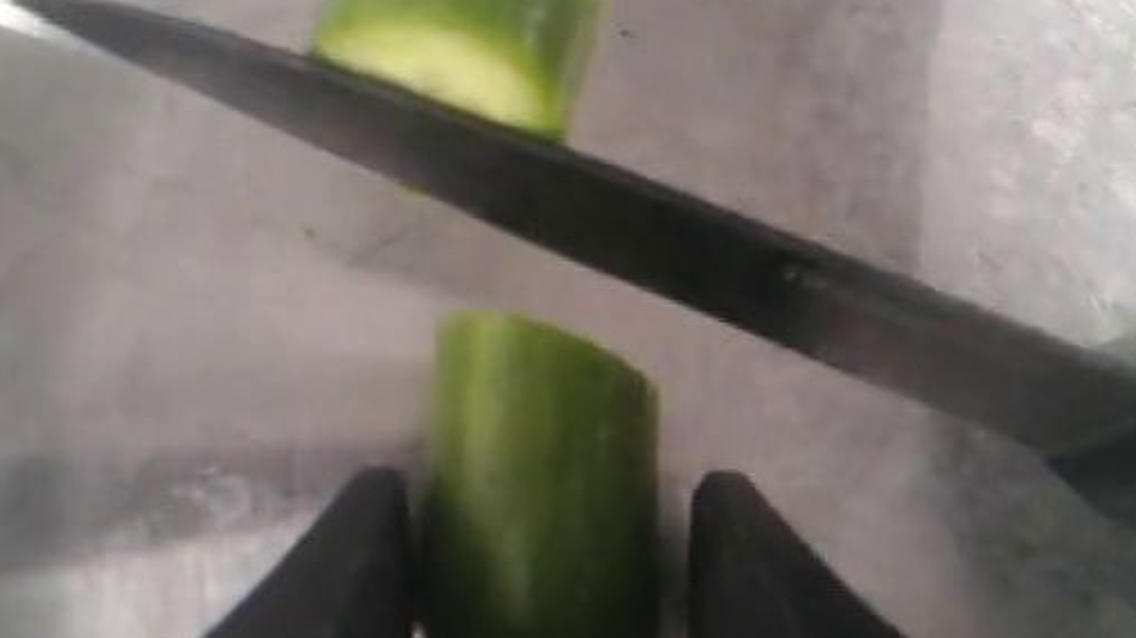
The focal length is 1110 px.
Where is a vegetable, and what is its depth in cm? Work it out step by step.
Pixel: (542, 501)
Opposite edges: (424, 580), (657, 580)
Size in pixels = 657 - 424 = 233 px
True size ≈ 2.3 cm
Distance from the camera = focal length * true size / size in pixels = 1110 * 2.3 / 233 = 11.0 cm
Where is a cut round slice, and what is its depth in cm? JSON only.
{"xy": [472, 10], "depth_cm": 11.6}
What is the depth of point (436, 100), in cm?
11.8
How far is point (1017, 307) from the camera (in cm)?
14.5
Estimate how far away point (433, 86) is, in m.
0.117
